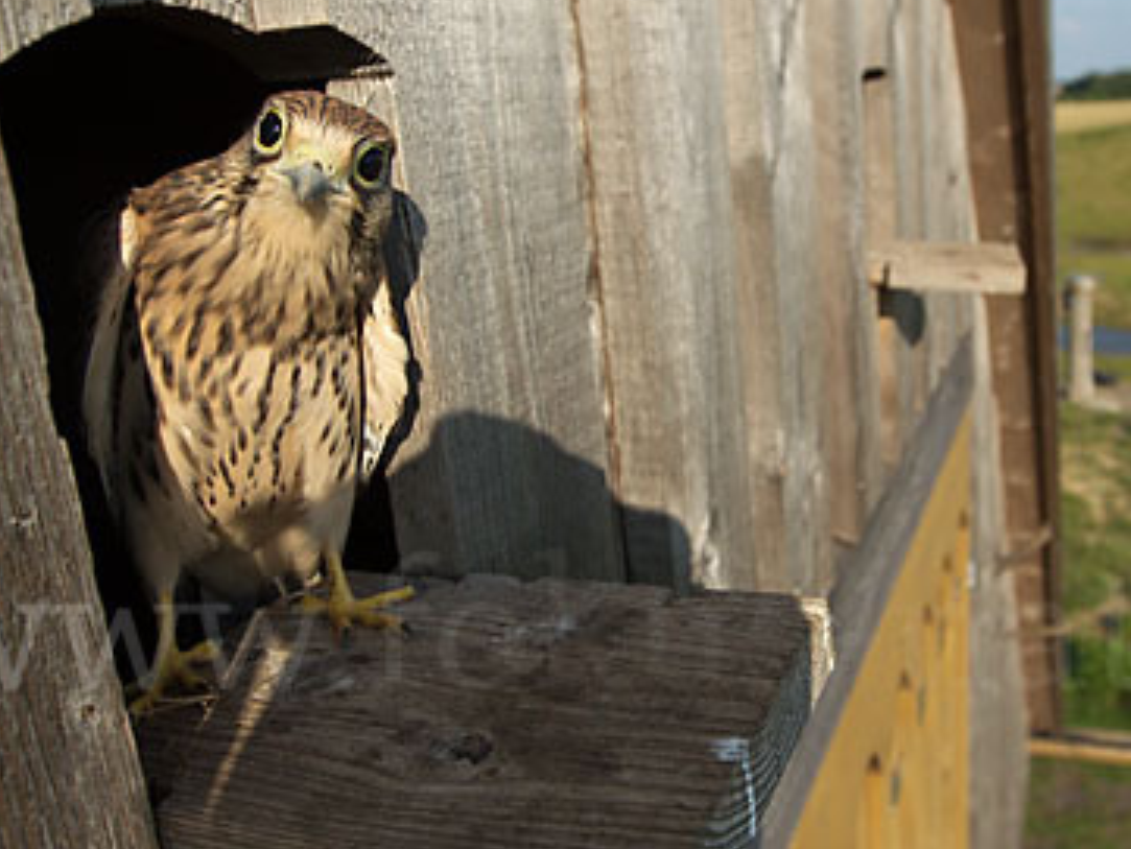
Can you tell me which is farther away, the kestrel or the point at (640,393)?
The more distant is the point at (640,393).
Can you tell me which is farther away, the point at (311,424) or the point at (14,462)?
The more distant is the point at (311,424).
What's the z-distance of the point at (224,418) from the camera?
The depth is 54.7 cm.
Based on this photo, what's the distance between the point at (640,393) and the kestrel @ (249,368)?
Approximately 18.9 cm.
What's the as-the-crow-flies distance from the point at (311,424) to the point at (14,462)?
That's roughly 19.5 cm.
